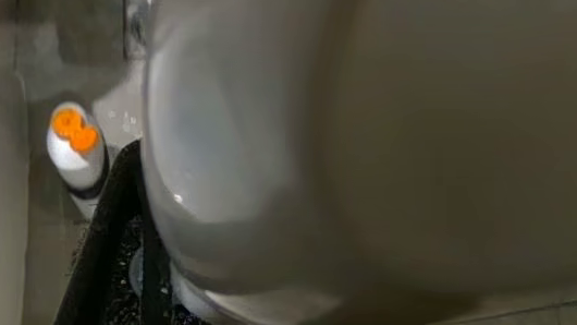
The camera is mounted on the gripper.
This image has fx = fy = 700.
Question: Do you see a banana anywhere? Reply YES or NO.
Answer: NO.

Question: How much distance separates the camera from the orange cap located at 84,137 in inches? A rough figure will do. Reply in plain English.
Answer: Somewhere near 26 inches.

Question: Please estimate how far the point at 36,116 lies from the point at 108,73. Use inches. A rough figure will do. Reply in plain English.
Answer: 5 inches

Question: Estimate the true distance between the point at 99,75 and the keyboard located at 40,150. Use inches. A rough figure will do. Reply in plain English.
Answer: The camera can't see the keyboard from here.

